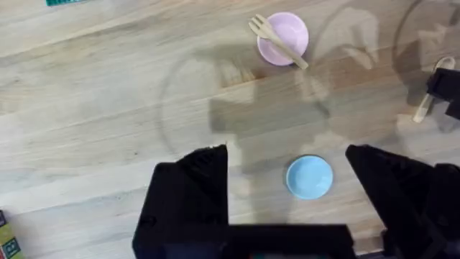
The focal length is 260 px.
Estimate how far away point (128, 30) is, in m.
0.424
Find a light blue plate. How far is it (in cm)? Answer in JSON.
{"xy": [310, 176], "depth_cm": 45.6}
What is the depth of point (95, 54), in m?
0.433
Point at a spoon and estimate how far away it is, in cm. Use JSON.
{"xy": [422, 108], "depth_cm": 43.2}
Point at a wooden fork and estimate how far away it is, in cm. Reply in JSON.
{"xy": [279, 42], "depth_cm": 41.2}
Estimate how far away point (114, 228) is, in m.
0.493
